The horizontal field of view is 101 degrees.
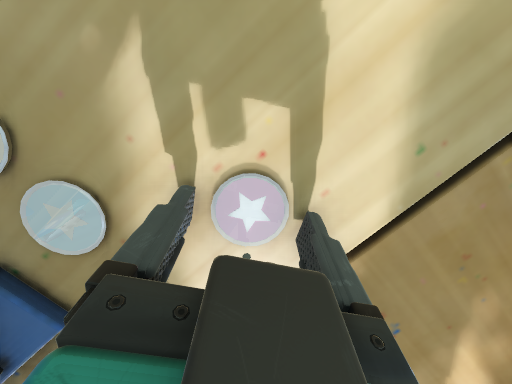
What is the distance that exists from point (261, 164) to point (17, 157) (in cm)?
17.5

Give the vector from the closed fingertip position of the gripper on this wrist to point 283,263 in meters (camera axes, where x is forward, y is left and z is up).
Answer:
(0.028, -0.029, -0.046)

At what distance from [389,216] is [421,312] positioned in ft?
0.38

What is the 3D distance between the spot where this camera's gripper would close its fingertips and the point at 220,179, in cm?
3.5

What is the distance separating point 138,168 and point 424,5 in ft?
0.73

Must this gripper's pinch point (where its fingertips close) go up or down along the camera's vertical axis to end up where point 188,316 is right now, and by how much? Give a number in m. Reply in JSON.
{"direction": "down", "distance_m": 0.018}

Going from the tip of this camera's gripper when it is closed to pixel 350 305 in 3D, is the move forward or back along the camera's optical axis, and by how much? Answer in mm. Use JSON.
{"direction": "back", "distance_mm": 68}

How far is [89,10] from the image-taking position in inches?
5.09

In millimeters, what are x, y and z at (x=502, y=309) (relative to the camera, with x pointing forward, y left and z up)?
(211, -246, -117)

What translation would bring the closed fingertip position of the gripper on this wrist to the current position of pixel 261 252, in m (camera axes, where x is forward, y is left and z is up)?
(0.024, -0.010, -0.035)

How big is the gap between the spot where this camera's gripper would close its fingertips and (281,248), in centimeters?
4.8

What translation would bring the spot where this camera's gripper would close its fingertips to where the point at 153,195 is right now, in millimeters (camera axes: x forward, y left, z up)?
(6, 74, 14)

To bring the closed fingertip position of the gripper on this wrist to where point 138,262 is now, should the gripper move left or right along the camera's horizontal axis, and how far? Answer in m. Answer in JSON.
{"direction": "left", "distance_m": 0.040}

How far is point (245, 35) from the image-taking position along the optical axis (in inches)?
5.37

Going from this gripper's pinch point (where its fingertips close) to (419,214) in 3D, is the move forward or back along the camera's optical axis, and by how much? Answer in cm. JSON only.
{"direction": "forward", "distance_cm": 2.0}

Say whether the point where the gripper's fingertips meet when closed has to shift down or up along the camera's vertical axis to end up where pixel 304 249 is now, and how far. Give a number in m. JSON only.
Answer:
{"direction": "down", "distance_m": 0.022}

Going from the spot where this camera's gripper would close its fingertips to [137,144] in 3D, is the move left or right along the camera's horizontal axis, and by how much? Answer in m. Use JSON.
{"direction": "left", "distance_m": 0.080}

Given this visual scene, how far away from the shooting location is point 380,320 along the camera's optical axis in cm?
7.4

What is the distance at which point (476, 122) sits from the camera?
15.8cm

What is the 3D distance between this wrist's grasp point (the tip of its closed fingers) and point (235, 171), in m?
0.03
